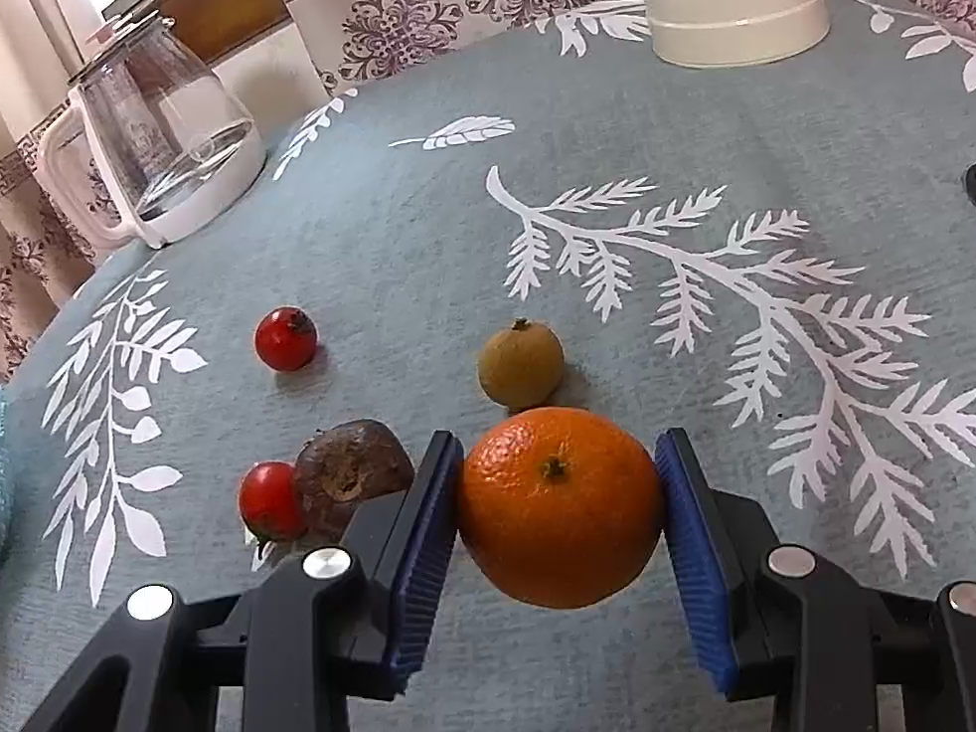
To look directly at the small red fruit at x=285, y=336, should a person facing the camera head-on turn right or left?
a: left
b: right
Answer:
b
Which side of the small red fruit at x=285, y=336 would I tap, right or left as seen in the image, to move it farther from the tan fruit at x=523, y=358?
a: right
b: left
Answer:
a
